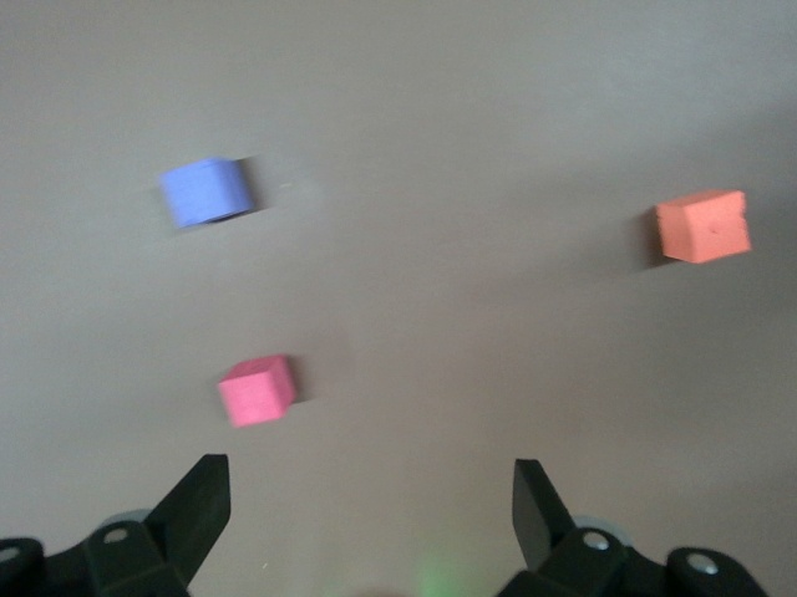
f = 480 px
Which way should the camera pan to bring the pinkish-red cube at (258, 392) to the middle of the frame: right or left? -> left
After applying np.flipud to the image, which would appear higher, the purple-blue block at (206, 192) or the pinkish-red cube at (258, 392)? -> the pinkish-red cube
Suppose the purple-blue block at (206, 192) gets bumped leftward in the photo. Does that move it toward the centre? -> no
